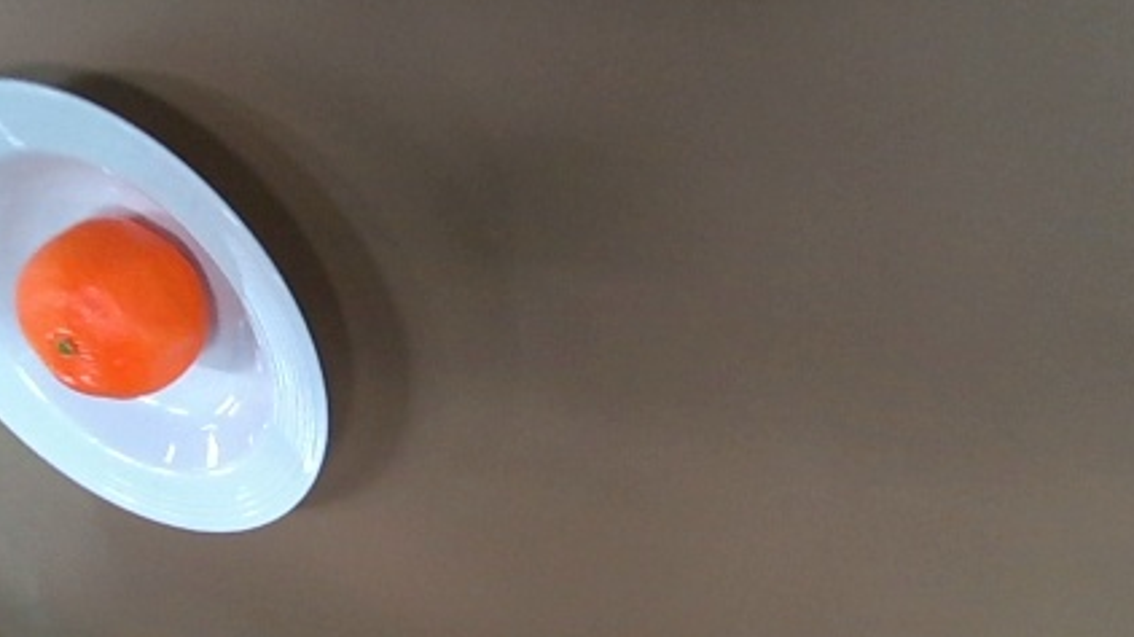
Would the orange @ (111, 296) turn out narrow enough for fingers spreading to 4 centimetres? (yes/no)
no
what sideways direction should the orange @ (111, 296) move in to be centred in the image horizontally?
right
